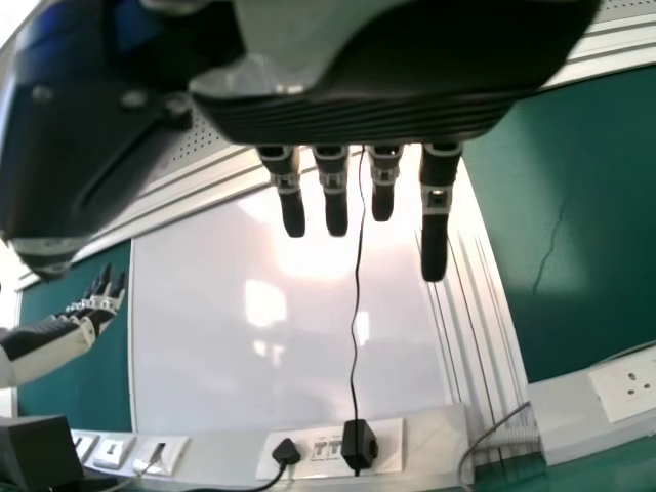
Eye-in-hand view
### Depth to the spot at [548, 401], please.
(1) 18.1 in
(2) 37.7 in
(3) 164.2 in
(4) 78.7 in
1

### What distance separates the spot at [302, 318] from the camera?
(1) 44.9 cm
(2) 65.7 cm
2

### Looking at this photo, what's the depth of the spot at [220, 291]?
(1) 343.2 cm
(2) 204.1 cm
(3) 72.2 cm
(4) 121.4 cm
3

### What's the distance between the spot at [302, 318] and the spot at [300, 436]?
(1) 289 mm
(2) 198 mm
2

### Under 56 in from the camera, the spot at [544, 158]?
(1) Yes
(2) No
1

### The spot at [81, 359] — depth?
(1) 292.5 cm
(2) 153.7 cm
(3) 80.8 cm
3

